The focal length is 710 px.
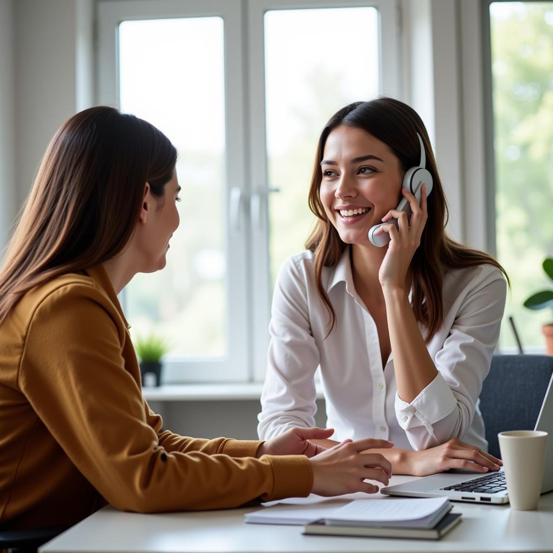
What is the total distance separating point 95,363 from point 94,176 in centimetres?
34

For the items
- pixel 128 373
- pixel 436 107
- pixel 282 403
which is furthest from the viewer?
pixel 436 107

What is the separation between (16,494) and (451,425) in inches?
36.0

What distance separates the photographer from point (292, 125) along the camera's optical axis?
9.77 feet

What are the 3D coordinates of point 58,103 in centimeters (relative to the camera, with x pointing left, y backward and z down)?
(87, -282, -69)

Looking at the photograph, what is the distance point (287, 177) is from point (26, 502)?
205 centimetres

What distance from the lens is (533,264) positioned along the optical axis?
300 centimetres

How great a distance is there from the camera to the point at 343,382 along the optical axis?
1.83 meters

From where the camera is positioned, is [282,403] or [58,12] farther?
[58,12]

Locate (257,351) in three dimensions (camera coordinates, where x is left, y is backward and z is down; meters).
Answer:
(0.08, -2.95, 0.31)

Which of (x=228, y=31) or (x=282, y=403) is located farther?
(x=228, y=31)

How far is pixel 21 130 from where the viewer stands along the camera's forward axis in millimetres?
2838

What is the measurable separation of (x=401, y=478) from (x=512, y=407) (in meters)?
0.63

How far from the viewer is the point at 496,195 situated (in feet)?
9.77

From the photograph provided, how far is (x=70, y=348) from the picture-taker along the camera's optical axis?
1.02 meters

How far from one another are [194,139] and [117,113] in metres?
1.73

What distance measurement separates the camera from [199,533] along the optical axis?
929 millimetres

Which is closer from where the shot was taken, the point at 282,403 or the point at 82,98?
the point at 282,403

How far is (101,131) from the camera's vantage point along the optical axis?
123 cm

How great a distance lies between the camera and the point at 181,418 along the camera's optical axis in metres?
2.84

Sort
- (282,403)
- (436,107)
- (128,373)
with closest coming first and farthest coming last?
(128,373) → (282,403) → (436,107)

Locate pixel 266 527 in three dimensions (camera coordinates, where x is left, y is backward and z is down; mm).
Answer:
(14, -960, 340)

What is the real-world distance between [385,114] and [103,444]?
3.86 feet
